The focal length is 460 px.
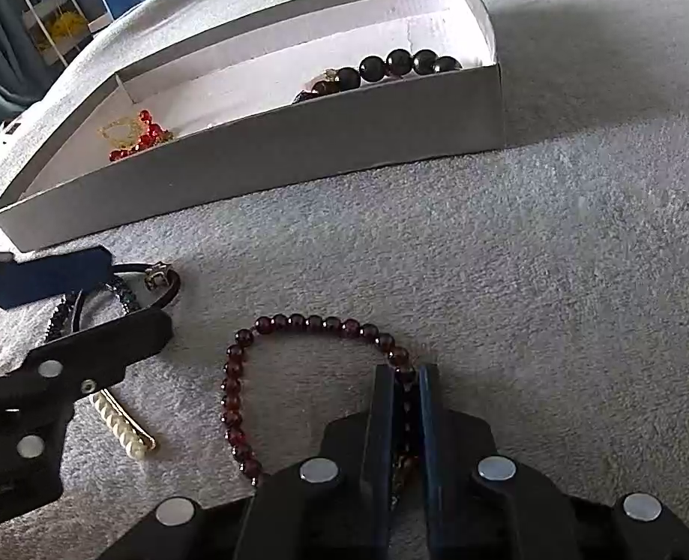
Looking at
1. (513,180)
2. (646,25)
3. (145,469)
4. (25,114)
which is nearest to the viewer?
(145,469)

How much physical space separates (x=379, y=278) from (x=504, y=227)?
44mm

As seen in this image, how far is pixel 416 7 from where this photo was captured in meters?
0.287

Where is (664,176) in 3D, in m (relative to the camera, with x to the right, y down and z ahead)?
(0.114, -0.038, 0.134)

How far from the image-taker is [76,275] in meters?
0.170

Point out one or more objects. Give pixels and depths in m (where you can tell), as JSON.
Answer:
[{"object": "grey tray", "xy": [287, 152], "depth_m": 0.180}, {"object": "dark red bead bracelet", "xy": [234, 378]}]

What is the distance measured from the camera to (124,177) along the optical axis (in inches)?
7.57

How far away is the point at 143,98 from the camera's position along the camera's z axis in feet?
1.174

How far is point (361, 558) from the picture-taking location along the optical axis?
6.5cm

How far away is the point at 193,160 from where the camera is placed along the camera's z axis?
18.4 centimetres

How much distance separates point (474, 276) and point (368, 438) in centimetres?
6.4

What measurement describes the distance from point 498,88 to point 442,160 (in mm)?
38

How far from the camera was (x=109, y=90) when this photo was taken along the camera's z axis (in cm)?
33.5

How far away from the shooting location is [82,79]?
0.538 meters

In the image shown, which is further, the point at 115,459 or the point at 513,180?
the point at 513,180

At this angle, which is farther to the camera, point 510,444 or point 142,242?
point 142,242

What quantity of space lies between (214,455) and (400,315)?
0.067 metres

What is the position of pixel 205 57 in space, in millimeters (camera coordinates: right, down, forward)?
(-117, -176, 330)
